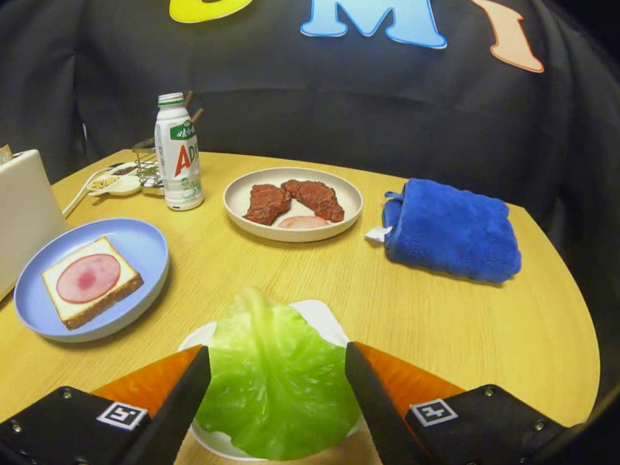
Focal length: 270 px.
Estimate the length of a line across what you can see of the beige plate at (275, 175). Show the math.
Physical size ≈ 18.7 cm
Edge pixels: (225, 205), (362, 205)
Apparent size = 362 − 225 = 137 px
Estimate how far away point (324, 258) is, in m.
0.292
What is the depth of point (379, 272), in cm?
27.3
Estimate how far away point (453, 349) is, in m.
0.180
